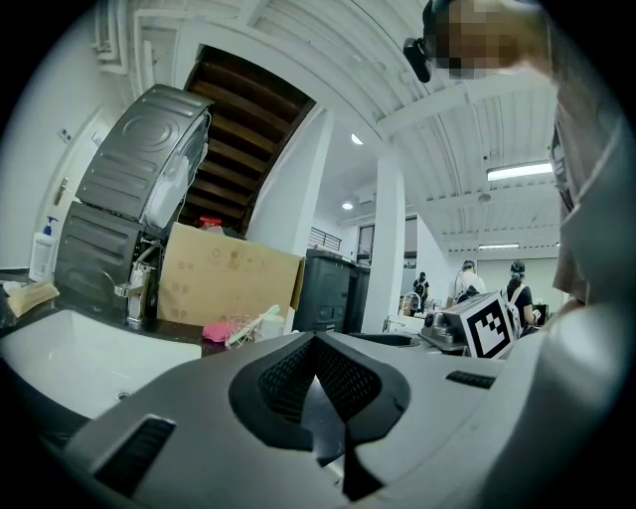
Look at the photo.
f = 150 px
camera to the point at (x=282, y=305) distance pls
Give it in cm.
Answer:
Roughly 63.1cm from the viewpoint.
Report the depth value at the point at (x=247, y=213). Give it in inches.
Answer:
Its depth is about 81.7in.
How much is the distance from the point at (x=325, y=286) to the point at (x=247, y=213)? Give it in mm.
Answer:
roughly 1688mm
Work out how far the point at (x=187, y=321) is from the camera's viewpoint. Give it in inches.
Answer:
Looks like 15.3in.
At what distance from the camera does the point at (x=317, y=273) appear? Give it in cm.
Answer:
111.6cm.
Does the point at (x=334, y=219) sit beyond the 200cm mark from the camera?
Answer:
yes
